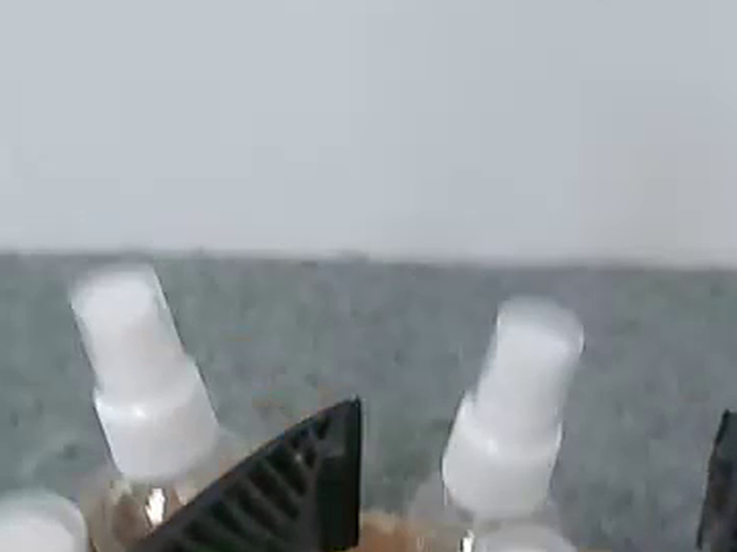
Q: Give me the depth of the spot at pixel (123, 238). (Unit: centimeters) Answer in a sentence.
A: From the viewpoint of this photo, the spot at pixel (123, 238) is 44 centimeters away.
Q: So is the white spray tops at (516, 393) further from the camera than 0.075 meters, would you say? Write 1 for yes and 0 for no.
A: 1
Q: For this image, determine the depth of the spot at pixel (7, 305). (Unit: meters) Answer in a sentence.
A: Along the camera's viewing axis, the spot at pixel (7, 305) is 0.42 meters out.
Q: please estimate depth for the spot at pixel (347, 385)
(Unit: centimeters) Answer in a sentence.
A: The range from the camera to the spot at pixel (347, 385) is 37 centimeters.
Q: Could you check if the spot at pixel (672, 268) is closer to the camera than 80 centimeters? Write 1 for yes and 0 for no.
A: 1
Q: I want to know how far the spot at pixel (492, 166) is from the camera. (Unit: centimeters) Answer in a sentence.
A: The spot at pixel (492, 166) lies at roughly 40 centimeters from the camera.
